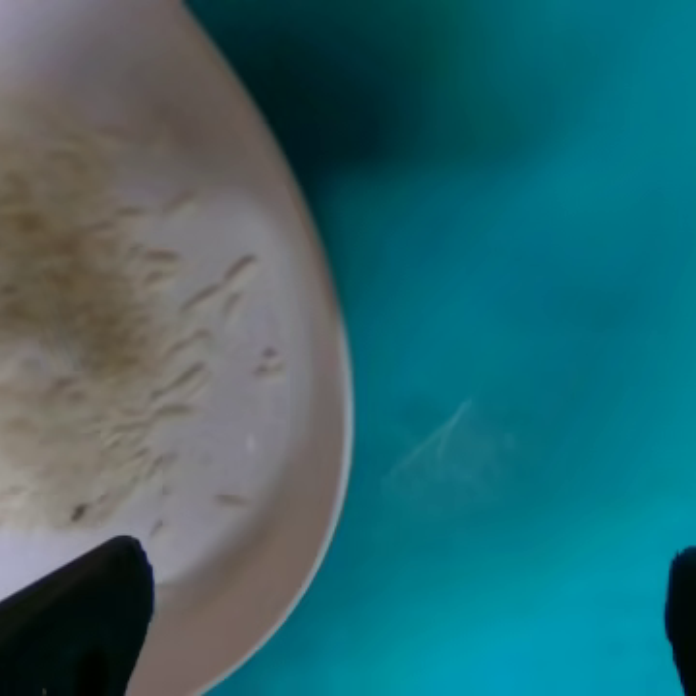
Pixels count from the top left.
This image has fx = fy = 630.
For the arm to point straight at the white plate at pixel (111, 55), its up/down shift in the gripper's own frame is 0.071 metres up.
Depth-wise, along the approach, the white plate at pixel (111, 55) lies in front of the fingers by 0.035 metres.
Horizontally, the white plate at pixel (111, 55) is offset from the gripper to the left.
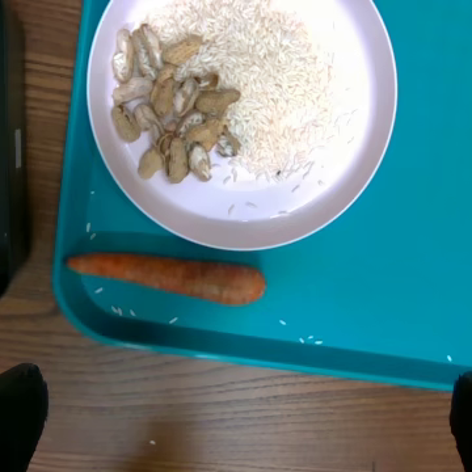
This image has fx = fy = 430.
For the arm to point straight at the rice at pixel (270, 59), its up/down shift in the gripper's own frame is 0.055 metres up.
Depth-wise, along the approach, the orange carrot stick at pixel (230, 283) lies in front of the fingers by 0.159 metres.
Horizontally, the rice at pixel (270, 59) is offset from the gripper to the right.
